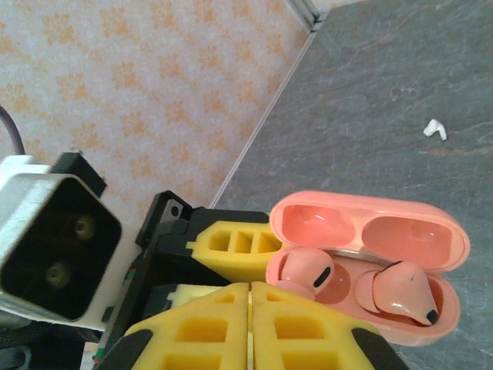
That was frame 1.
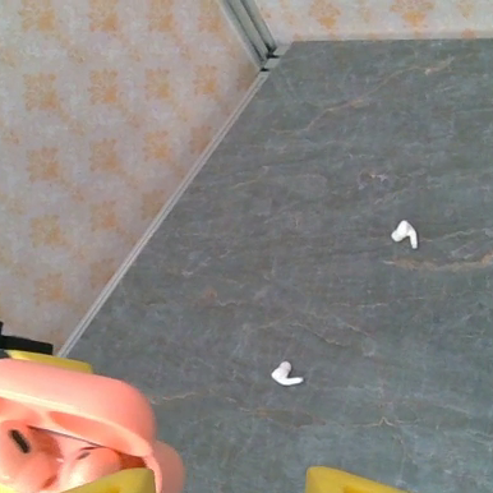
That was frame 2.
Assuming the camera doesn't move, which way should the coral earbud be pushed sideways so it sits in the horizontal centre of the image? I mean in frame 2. right
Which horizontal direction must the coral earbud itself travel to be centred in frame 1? left
